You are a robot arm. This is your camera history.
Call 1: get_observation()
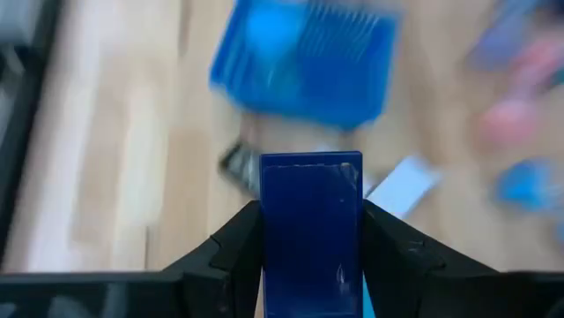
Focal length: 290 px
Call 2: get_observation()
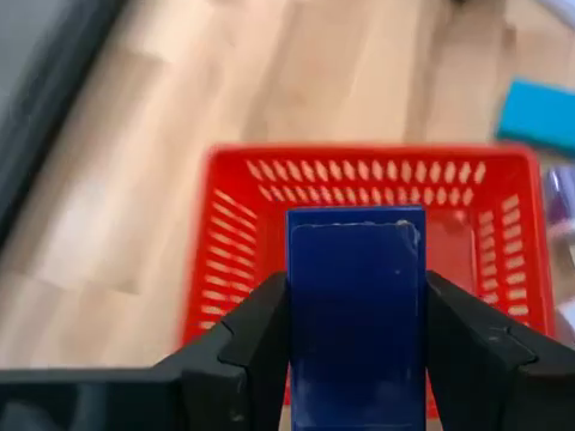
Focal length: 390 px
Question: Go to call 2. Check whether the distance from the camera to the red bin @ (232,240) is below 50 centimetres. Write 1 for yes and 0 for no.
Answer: 1

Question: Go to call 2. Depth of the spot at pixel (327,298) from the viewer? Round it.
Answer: 9 centimetres

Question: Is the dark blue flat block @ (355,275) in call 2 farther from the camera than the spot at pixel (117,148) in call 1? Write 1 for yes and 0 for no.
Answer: 0

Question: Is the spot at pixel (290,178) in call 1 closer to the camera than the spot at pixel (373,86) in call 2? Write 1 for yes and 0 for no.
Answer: 1

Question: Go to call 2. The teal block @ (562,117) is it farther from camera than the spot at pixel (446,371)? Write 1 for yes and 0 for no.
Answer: 1

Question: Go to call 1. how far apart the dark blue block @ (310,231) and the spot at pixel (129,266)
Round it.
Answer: 24 centimetres

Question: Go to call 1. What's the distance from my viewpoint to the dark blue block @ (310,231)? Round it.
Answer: 9 centimetres

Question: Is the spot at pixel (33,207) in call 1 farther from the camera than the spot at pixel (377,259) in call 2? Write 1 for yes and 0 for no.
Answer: 1

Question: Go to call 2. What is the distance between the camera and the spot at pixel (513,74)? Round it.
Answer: 23 centimetres

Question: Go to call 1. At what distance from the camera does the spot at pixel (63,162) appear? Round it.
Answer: 29 centimetres

